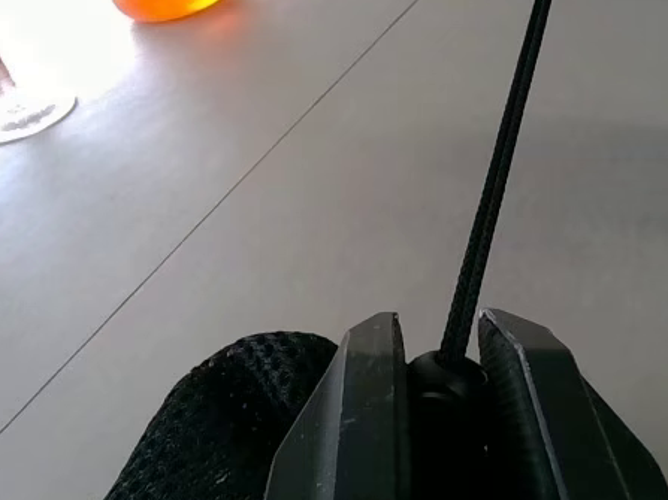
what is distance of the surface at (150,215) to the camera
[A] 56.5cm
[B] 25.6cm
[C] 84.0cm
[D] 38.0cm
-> [B] 25.6cm
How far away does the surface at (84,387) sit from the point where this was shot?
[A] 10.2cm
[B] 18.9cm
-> [B] 18.9cm
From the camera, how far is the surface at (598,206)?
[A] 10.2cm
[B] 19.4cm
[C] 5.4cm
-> [B] 19.4cm
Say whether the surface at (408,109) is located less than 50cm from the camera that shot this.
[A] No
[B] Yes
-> [B] Yes
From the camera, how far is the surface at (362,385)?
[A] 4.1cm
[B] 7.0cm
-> [B] 7.0cm
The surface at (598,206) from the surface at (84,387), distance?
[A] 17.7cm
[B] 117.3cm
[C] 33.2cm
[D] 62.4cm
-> [A] 17.7cm
